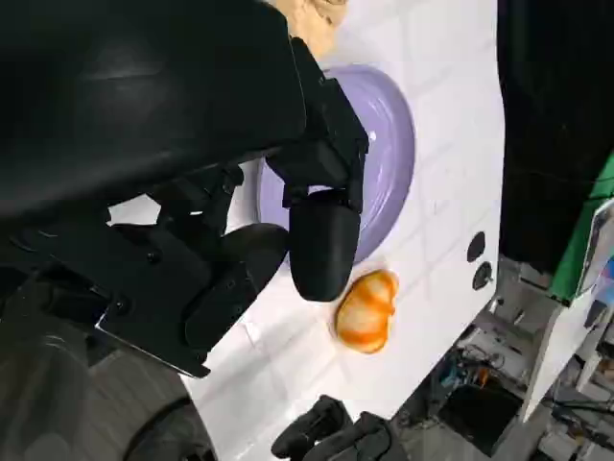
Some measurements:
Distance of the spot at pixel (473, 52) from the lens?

~45.6 cm

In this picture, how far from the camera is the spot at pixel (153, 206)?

~26.5 cm

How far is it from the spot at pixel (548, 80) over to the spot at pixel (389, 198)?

~51.5 cm

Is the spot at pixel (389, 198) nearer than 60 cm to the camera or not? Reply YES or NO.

YES

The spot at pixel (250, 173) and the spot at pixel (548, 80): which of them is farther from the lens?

The spot at pixel (548, 80)

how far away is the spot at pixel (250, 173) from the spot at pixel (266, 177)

~1.5 cm

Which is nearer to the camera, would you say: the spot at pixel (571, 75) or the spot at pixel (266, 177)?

The spot at pixel (266, 177)

